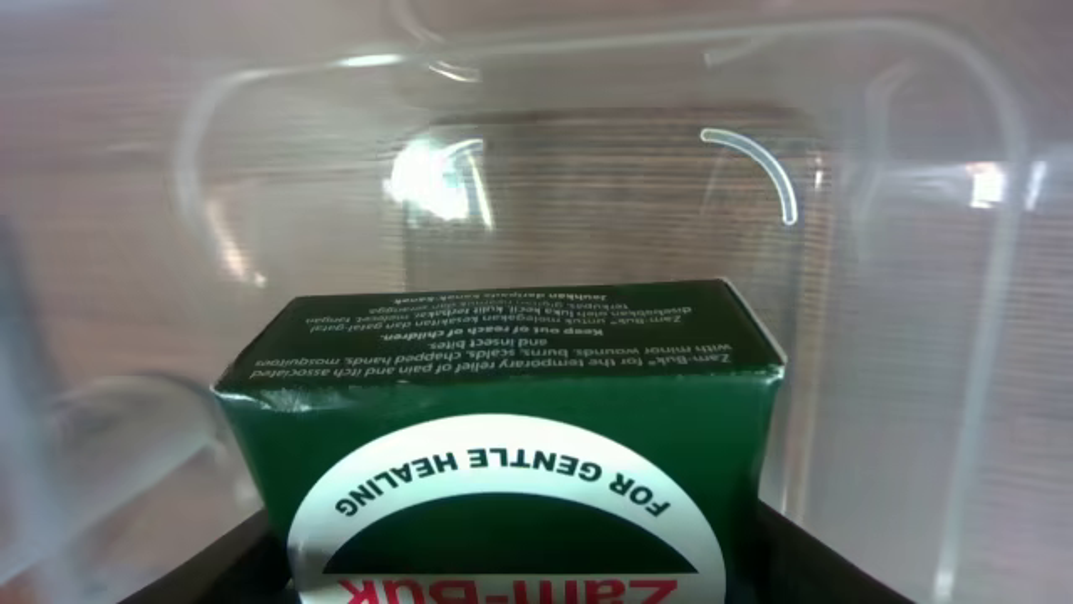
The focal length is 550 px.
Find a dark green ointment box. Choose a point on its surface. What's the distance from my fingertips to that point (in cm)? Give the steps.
Where the fingertips would meet: at (530, 499), depth ≈ 9.5 cm
Dark green ointment box: at (500, 437), depth ≈ 6.2 cm
Forward = object depth − fingertip depth = 6.2 − 9.5 = -3.3 cm
Right of the fingertips ≈ -0.3 cm
Down from the fingertips ≈ -1.9 cm
Total distance = √(forward² + right² + down²) = √((-3.3)² + (-0.3)² + (-1.9)²) = 3.8 cm
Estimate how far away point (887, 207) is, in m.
0.130
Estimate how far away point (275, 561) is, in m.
0.069
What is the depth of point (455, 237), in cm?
15.7
